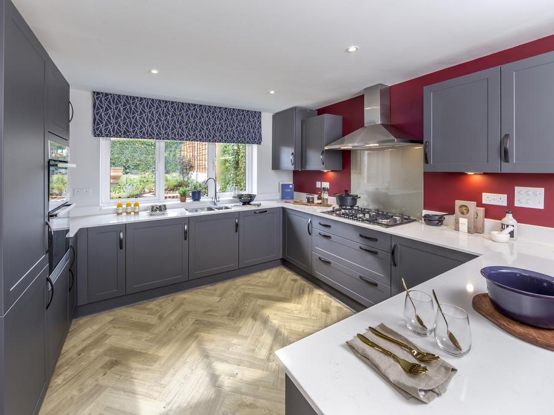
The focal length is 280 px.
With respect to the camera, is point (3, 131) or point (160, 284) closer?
point (3, 131)

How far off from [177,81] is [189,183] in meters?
1.54

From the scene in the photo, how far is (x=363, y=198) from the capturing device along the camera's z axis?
361 centimetres

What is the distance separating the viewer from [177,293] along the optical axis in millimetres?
3276

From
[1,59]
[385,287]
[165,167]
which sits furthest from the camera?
[165,167]

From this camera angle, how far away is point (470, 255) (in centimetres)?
194

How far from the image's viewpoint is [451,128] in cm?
230

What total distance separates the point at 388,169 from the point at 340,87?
1102 mm

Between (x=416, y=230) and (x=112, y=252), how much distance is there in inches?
116

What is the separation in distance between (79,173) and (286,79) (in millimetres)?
2575

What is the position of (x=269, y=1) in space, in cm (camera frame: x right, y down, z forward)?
(-5, -119, 161)

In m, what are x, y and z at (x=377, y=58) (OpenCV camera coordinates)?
(0.86, -1.28, 2.40)

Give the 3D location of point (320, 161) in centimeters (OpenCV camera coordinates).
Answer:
(59, -63, 384)

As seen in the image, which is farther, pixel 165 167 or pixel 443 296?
pixel 165 167

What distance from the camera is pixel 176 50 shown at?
223cm

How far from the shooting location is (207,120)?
3.95m

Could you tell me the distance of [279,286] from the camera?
137 inches

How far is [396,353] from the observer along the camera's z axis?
2.65 ft

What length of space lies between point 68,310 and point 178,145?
2.39m

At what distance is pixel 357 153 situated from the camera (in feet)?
12.1

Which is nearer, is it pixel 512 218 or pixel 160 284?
pixel 512 218

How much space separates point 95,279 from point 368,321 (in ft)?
9.10

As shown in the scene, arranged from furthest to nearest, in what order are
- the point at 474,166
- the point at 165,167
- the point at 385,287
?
the point at 165,167
the point at 385,287
the point at 474,166
